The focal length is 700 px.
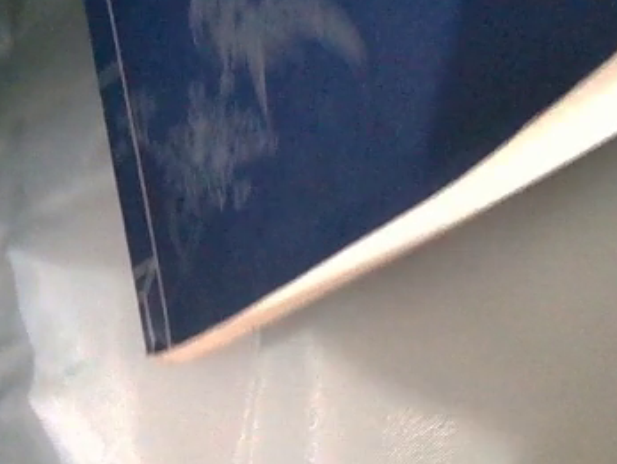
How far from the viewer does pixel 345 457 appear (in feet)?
0.510

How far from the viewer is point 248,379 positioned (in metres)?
0.178

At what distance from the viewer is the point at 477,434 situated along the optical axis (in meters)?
0.135

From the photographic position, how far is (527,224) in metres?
0.132

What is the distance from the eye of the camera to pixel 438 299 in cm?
14.4

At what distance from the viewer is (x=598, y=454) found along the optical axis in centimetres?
11.9

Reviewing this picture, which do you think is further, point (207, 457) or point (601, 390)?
point (207, 457)

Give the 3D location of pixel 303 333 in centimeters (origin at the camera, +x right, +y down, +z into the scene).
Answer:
(-0.1, 2.4, 16.7)

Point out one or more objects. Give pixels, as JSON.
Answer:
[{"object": "dark blue patterned book", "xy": [416, 36]}]

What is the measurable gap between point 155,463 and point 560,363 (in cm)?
12.5

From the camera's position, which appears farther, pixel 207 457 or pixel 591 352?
pixel 207 457

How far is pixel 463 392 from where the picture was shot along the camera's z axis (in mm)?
138

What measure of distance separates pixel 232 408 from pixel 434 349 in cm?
6.4

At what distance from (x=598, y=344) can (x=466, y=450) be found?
1.34 inches

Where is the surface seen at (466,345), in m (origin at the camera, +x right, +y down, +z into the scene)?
(0.032, 0.023, 0.139)

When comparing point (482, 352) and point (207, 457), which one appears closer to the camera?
point (482, 352)

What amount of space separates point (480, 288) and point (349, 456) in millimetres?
49

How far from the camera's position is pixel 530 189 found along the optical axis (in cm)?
13.3
